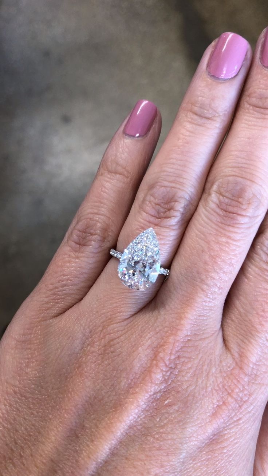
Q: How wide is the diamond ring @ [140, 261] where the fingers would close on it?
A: Around 1.6 centimetres.
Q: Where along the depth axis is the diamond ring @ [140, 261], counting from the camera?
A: Around 13.4 centimetres.
